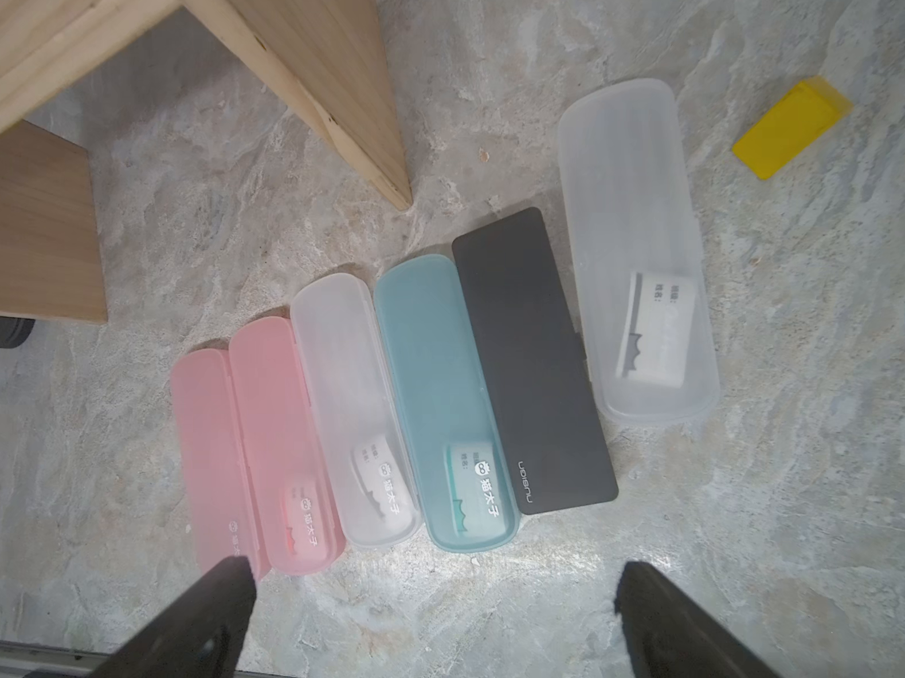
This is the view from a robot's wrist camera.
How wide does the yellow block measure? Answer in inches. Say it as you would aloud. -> One inch.
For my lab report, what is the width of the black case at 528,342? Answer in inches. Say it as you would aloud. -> Three inches.
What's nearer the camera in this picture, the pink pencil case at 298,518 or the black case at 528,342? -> The black case.
